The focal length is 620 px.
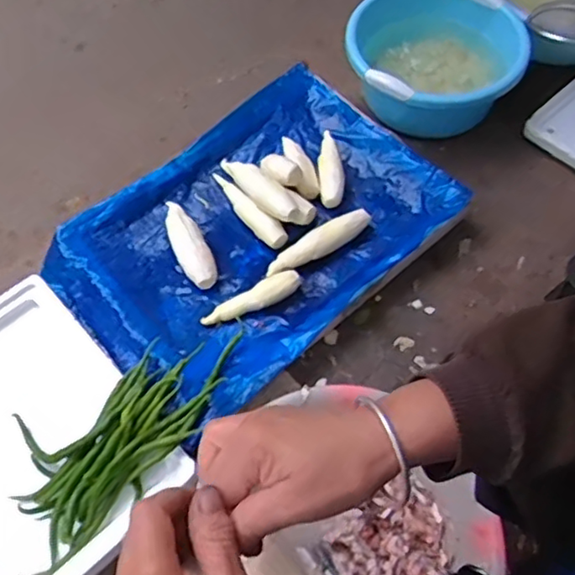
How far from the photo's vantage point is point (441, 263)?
1.09 metres

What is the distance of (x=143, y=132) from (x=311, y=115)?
1.18 metres

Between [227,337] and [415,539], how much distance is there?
41.0 cm

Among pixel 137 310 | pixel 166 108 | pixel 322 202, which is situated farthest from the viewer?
pixel 166 108

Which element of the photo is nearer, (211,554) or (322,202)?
(211,554)

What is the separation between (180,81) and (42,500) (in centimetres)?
171.1

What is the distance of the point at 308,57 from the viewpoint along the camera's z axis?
225.8 centimetres

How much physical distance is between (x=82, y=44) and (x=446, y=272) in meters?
1.84

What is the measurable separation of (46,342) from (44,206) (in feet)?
3.94

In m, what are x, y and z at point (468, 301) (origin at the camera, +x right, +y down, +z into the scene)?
(0.316, 0.025, 1.065)

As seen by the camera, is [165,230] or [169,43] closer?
[165,230]

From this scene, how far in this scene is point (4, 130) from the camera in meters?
2.23

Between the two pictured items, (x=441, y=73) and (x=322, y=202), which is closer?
(x=322, y=202)

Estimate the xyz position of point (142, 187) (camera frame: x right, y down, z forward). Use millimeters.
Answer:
(-264, -183, 1134)

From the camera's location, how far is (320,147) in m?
1.20

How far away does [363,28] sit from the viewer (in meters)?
1.35

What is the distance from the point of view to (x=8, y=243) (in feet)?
6.39

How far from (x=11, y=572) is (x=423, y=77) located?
1130 millimetres

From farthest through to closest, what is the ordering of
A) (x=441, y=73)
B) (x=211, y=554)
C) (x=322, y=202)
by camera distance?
(x=441, y=73)
(x=322, y=202)
(x=211, y=554)

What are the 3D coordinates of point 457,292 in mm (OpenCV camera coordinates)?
(298, 8, 1072)

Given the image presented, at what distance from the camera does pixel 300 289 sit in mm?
1042

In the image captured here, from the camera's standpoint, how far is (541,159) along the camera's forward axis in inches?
48.26

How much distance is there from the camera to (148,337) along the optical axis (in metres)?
0.99
